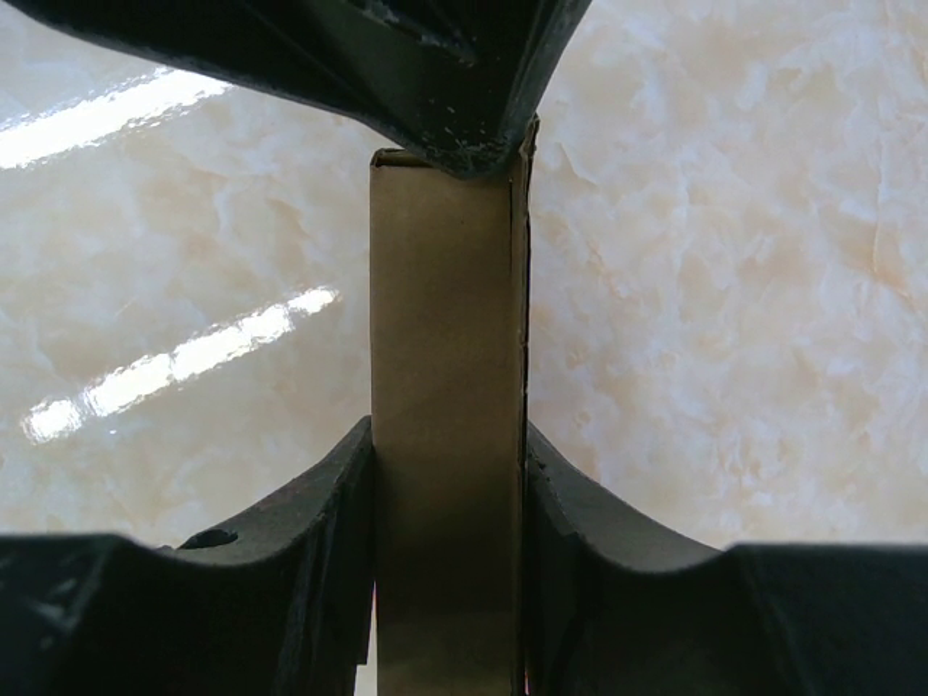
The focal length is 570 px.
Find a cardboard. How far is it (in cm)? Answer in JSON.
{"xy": [450, 238], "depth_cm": 11.6}
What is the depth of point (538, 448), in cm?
11.9
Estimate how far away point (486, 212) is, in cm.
11.5
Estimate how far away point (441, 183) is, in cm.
11.6
